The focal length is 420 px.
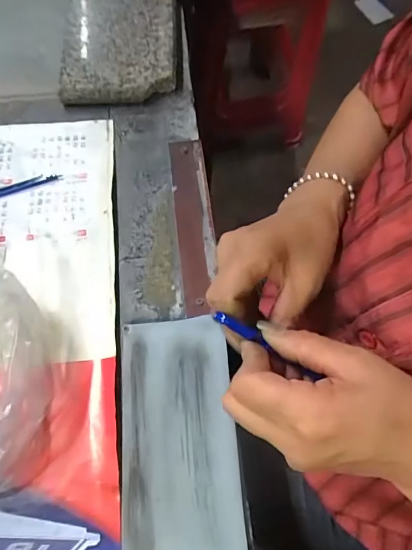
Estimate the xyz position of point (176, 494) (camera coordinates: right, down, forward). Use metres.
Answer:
(-0.023, 0.170, 0.319)

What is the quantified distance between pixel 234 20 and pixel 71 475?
943mm

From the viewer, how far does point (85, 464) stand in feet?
1.09

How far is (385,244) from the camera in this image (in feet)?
0.85

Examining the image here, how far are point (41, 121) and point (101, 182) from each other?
0.12m

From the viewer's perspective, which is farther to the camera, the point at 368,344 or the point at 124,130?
the point at 124,130

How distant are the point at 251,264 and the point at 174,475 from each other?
18.7 cm

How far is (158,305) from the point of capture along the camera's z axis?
0.39 metres

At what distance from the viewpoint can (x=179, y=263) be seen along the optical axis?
1.345 ft

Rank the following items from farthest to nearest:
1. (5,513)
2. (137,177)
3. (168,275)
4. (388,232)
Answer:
(137,177) → (168,275) → (5,513) → (388,232)

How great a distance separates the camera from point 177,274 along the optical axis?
0.41 m

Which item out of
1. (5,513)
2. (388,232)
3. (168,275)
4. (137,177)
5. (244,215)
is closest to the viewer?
(388,232)

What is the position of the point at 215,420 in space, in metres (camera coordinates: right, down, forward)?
(0.008, 0.121, 0.344)

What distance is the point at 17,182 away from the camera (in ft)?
1.45

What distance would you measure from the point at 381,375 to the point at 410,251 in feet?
0.26

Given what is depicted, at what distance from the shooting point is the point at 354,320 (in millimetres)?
290

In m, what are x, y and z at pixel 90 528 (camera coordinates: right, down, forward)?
(-0.089, 0.196, 0.314)

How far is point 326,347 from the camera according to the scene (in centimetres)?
23.6

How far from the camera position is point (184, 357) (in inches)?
14.41

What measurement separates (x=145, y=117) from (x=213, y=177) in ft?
2.87

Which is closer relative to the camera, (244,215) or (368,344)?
(368,344)

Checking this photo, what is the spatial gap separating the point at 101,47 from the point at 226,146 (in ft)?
2.72
